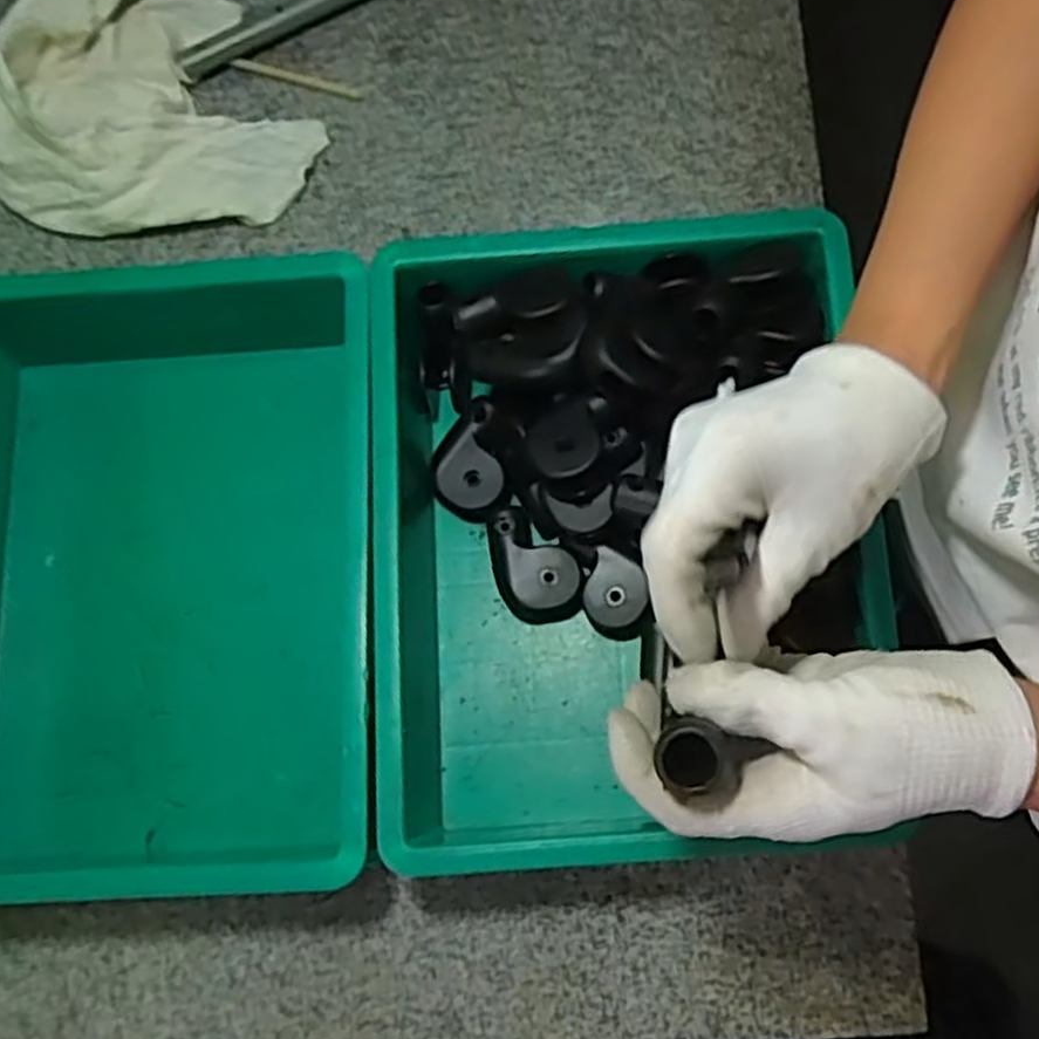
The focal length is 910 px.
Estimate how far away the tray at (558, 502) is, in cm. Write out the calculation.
Edges: (638, 223), (638, 862)
Physical size ≈ 35.2 cm
Apparent size = 862 − 223 = 639 px
Distance from the camera = focal length × physical size ÷ apparent size = 910 × 35.2 ÷ 639 = 50.1 cm
